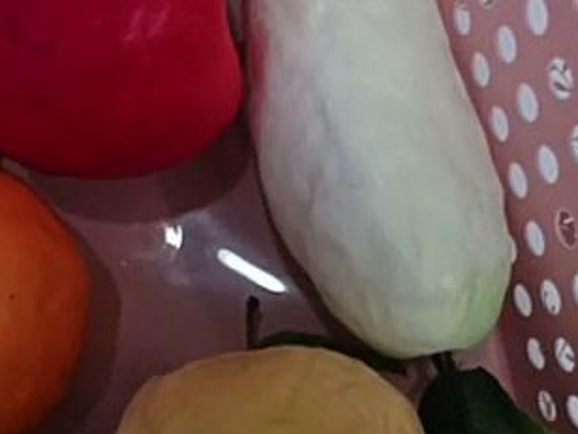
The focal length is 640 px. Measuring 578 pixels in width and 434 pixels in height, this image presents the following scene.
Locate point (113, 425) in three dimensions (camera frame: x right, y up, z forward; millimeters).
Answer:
(-50, -58, 169)

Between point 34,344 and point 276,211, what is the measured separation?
63 millimetres

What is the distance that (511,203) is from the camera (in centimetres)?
15.6

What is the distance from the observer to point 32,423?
13.1 cm

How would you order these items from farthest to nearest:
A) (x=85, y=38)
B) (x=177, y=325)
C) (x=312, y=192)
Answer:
(x=177, y=325), (x=312, y=192), (x=85, y=38)

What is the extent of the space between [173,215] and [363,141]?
0.07m

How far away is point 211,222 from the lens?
0.18 m

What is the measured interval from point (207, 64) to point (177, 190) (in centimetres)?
5.7

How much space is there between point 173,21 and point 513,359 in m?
0.13

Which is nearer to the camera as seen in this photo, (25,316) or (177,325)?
(25,316)

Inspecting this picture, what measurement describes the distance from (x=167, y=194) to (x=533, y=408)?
120mm

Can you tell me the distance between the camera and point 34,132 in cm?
12.9

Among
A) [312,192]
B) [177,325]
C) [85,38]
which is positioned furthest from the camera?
[177,325]

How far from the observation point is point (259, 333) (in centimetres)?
17.6

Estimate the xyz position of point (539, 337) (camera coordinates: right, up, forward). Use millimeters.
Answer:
(65, -30, 155)

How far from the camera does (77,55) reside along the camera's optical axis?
120mm

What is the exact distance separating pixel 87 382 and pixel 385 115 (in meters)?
0.11

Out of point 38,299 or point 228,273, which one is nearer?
point 38,299

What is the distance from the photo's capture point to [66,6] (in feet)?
0.39

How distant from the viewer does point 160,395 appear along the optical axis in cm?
12.2

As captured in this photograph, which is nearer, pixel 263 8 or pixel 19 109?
pixel 19 109

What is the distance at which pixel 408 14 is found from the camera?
145 mm

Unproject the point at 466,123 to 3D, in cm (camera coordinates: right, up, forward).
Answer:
(4.1, 2.3, 14.6)
